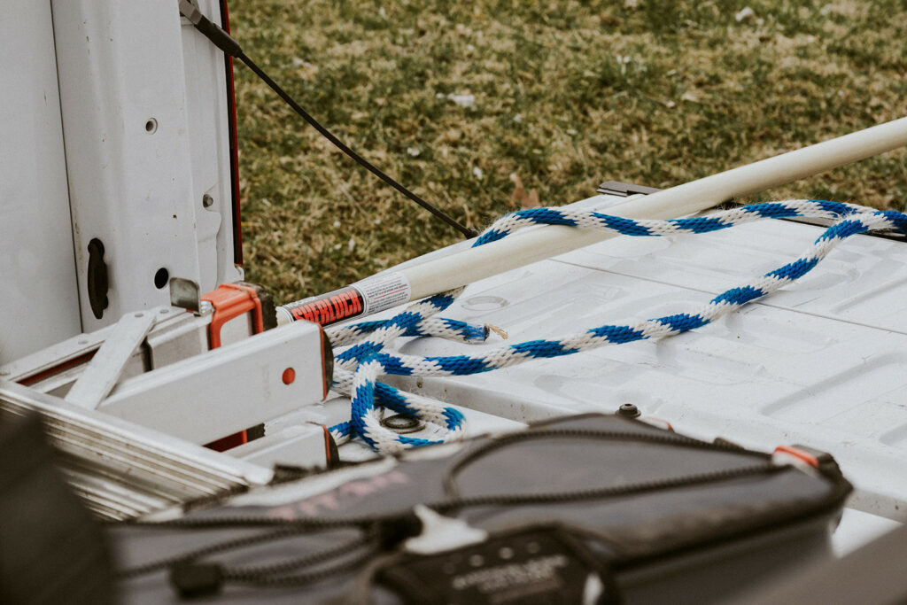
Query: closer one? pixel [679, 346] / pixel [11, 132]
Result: pixel [11, 132]
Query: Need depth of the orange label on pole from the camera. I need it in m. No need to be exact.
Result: 1.8 meters
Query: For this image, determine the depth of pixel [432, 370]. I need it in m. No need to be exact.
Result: 1.8 meters
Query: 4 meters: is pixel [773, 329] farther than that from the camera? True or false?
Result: false
